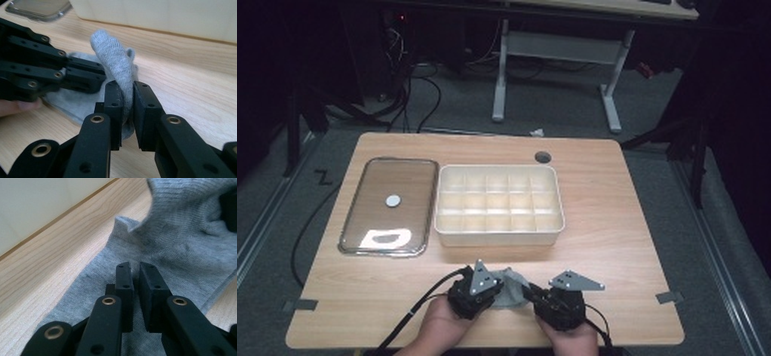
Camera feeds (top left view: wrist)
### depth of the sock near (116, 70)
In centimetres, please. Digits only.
10.0

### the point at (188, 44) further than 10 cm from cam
Yep

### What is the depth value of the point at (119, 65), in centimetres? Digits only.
9.9

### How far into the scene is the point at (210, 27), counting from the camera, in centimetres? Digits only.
16.4

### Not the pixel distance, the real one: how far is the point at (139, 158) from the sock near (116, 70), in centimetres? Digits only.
7.6

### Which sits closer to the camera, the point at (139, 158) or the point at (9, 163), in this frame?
point at (139, 158)

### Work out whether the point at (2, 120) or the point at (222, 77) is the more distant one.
point at (2, 120)

